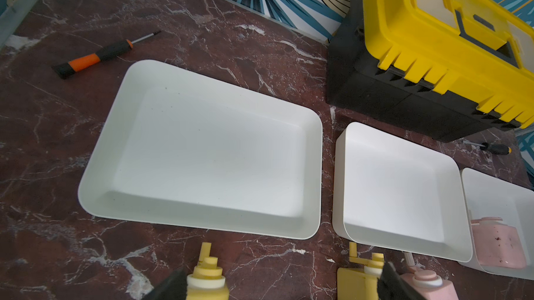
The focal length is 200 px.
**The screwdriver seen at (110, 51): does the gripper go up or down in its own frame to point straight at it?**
Up.

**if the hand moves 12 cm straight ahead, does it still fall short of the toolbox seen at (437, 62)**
Yes.

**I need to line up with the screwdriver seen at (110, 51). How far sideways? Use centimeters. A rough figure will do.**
Left 23 cm.

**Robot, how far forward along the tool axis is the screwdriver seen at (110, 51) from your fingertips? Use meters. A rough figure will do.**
Approx. 0.25 m.

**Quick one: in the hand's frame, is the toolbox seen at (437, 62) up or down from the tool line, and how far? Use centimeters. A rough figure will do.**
Up 8 cm.

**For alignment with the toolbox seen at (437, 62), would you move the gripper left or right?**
Right.

